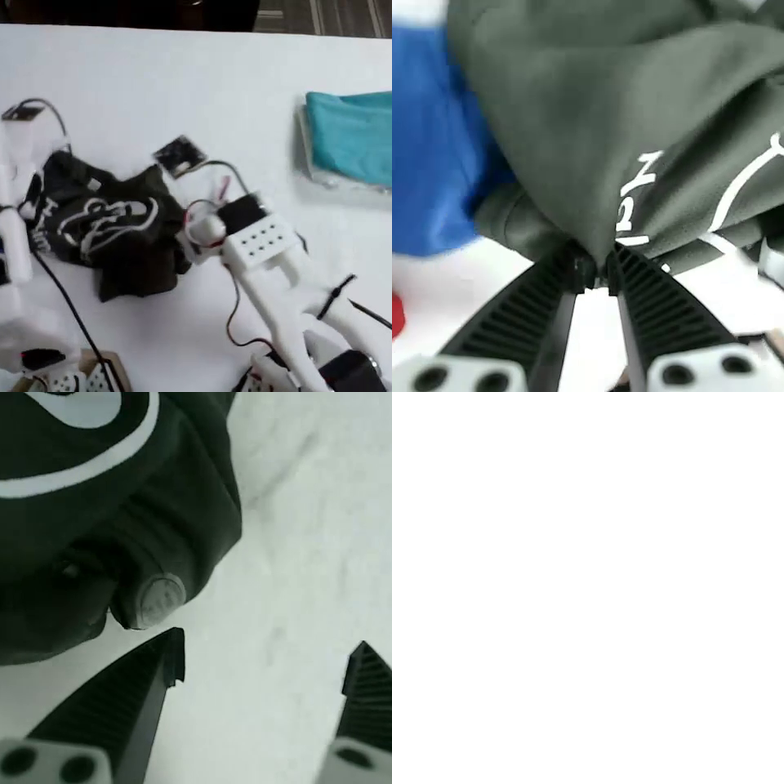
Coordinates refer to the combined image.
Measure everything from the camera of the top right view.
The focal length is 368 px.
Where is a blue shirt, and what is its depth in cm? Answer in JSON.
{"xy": [405, 138], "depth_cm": 12.8}
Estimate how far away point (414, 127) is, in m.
0.127
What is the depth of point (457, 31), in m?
0.120
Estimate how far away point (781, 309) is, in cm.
23.1
